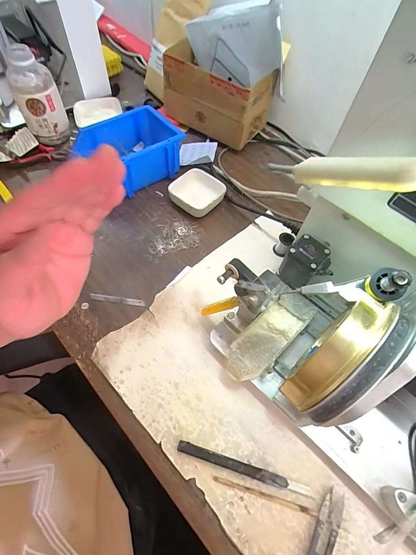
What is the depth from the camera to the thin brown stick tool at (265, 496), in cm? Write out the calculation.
Edges: (213, 477), (316, 513)
Real span across the view ≈ 12.0 cm
Span in the image = √((316 - 213)² + (513 - 477)²) = 109 px
Focal length ≈ 300 px
Distance = focal length · real span / span in the image = 300 · 12.0 / 109 = 33.0 cm
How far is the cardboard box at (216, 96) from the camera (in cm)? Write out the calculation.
Edges: (162, 70), (270, 108)
Real span across the view ≈ 23.4 cm
Span in the image = √((270 - 162)² + (108 - 70)²) = 114 px
Distance = focal length · real span / span in the image = 300 · 23.4 / 114 = 61.6 cm
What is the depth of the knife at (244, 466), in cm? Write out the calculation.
Edges: (178, 444), (310, 493)
Real span across the view ≈ 16.1 cm
Span in the image = √((310 - 178)² + (493 - 444)²) = 141 px
Distance = focal length · real span / span in the image = 300 · 16.1 / 141 = 34.3 cm
